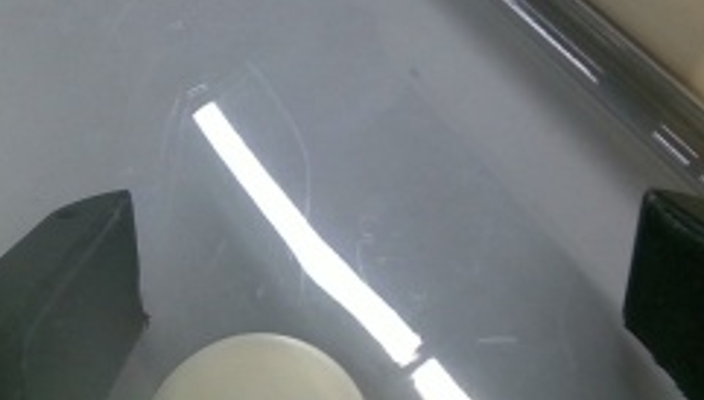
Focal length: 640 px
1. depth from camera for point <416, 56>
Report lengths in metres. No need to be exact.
That's 0.14 metres.
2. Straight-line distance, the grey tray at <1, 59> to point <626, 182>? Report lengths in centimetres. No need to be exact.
That's roughly 13 centimetres.
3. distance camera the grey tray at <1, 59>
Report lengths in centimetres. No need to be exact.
It's 13 centimetres away.
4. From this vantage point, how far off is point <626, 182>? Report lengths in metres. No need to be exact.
Roughly 0.12 metres from the viewpoint.
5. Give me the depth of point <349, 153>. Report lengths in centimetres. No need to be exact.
It's about 12 centimetres away.
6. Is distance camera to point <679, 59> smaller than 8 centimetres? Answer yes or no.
No
